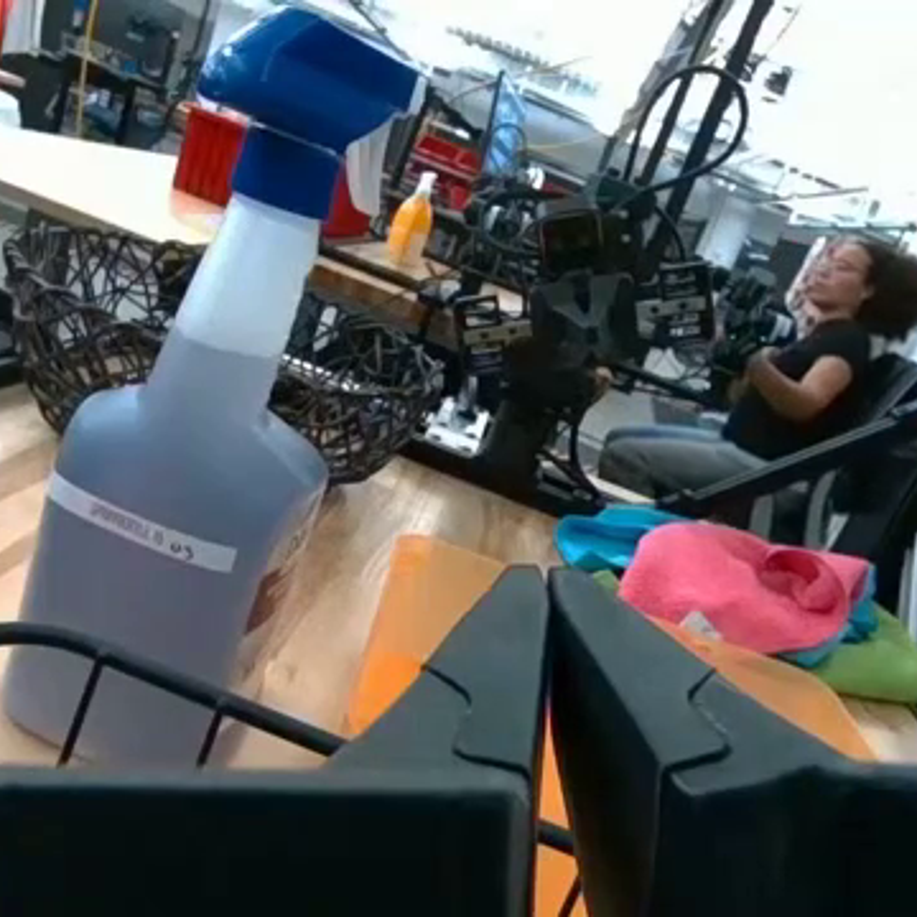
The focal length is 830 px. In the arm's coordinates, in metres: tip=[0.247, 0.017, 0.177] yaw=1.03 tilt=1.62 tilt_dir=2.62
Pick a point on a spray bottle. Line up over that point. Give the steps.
Spray bottle: at (184, 487)
Going straight down, the gripper lands: below the picture
Error right in the picture ~ -0.089 m
Error up in the picture ~ 0.160 m
Picture right, in the arm's axes = (cos(yaw), sin(yaw)) = (cos(1.03), sin(1.03)) = (0.515, 0.857)
Picture up, in the arm's axes = (-sin(yaw), cos(yaw)) = (-0.857, 0.515)
Move = error right * picture right + error up * picture up = -0.089 * (0.515, 0.857) + 0.160 * (-0.857, 0.515) = (-0.183, 0.006) m
Goal = tip + move = (0.247, 0.017) + (-0.183, 0.006) = (0.064, 0.023) m
Distance to move = sqrt((-0.183)**2 + 0.006**2) = 0.183 m
Already lined up (within 0.02 m)? 0.183 >= 0.02, so no
